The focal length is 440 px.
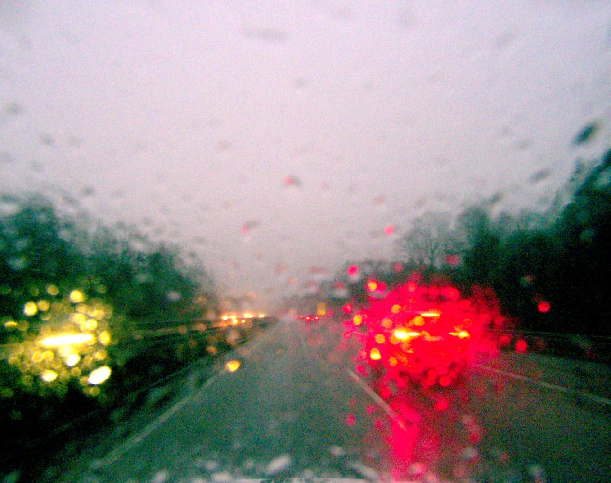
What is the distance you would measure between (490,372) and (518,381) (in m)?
0.53

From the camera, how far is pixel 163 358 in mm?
13192

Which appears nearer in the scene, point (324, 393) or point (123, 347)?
point (324, 393)

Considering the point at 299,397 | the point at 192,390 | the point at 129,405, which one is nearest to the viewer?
the point at 129,405

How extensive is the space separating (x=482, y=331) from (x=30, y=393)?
28.2 ft

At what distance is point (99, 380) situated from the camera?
29.4ft

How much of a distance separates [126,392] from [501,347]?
7.38 metres

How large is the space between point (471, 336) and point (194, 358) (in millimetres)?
8290

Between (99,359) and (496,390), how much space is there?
25.6 ft

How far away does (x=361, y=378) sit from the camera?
9847mm

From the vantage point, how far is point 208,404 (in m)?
7.13

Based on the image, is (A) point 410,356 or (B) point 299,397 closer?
(B) point 299,397

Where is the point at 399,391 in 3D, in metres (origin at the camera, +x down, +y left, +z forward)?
(2.90, -1.86, 8.33)

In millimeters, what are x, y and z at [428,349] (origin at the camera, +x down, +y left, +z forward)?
(2186, -2528, 8850)

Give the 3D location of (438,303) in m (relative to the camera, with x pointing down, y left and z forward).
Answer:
(1.24, -2.69, 8.89)

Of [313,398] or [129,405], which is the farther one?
[313,398]

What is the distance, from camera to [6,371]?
17.6 ft

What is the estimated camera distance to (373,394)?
313 inches

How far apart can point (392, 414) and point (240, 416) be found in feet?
7.63

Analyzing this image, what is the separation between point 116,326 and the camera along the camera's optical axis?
9432 mm

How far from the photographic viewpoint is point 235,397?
768 cm

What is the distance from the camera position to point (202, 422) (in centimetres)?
587

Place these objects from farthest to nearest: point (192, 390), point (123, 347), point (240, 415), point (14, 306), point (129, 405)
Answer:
point (14, 306), point (123, 347), point (192, 390), point (129, 405), point (240, 415)
